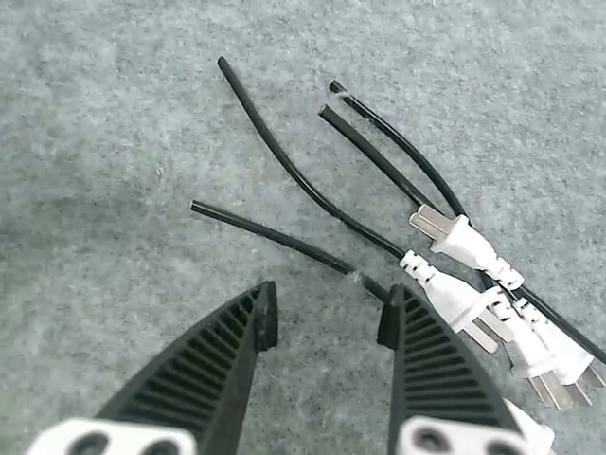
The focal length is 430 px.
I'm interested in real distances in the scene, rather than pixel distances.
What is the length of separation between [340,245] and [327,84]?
8.6cm

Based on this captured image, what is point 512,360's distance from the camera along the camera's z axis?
188mm

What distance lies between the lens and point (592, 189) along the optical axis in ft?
0.799

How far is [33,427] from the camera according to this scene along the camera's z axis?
13.7 cm

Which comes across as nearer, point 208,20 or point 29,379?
point 29,379

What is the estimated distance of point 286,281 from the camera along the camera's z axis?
0.581ft

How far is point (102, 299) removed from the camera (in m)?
0.156

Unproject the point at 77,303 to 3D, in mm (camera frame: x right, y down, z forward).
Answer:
(-84, 27, 154)

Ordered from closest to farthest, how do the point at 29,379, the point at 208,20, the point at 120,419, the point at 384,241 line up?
the point at 120,419, the point at 29,379, the point at 384,241, the point at 208,20

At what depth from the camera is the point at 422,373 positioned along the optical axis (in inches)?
3.76

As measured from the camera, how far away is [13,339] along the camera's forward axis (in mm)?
145

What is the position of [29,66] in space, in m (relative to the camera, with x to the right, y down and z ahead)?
(-0.119, -0.068, 0.180)

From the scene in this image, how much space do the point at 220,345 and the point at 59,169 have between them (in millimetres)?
114

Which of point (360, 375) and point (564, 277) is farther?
point (564, 277)

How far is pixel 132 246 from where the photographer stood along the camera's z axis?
165 millimetres

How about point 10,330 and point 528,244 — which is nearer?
point 10,330

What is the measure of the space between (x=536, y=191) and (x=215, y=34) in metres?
0.186

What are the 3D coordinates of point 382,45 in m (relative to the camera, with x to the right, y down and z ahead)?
(0.039, -0.101, 0.239)

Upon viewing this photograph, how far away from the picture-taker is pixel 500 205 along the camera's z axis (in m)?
0.222

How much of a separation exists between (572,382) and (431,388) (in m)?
0.127

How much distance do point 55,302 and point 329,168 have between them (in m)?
0.124

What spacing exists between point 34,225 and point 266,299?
0.324 feet

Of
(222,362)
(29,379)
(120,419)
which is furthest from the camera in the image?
(29,379)
